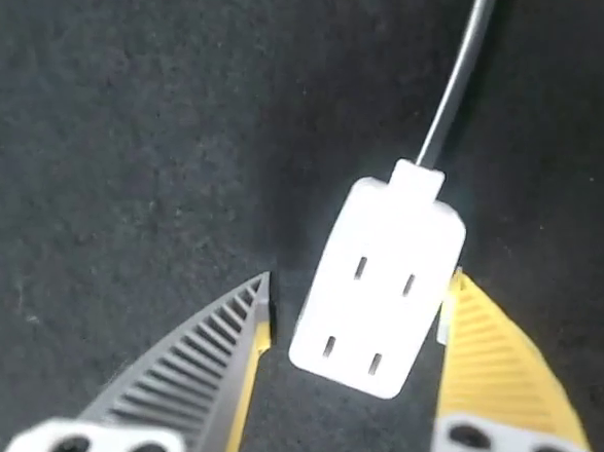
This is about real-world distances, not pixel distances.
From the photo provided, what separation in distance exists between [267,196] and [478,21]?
0.217 feet

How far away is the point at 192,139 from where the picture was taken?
0.12 metres

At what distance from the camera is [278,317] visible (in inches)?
5.43

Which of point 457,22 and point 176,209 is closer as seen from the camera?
point 457,22

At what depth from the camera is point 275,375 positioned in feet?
0.47

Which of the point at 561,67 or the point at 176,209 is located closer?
the point at 561,67

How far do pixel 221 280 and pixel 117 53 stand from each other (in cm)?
6.7

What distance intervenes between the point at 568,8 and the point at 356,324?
86 mm

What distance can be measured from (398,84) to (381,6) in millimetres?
18

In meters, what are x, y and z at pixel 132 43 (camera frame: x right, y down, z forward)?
(-0.043, -0.046, 0.117)

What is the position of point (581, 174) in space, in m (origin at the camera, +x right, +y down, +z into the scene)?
(0.068, -0.013, 0.115)

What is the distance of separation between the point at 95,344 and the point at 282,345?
0.06 m

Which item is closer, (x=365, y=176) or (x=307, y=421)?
(x=365, y=176)

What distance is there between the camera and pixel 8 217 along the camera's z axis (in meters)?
0.14

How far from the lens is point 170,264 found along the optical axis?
0.446ft

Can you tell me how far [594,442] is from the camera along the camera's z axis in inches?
5.50

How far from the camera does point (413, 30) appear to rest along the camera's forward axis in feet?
0.36

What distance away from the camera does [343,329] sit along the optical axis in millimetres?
114

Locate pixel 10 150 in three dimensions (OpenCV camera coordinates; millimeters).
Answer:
(-82, -21, 131)

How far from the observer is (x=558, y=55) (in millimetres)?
107

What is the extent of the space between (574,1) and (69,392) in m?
0.18
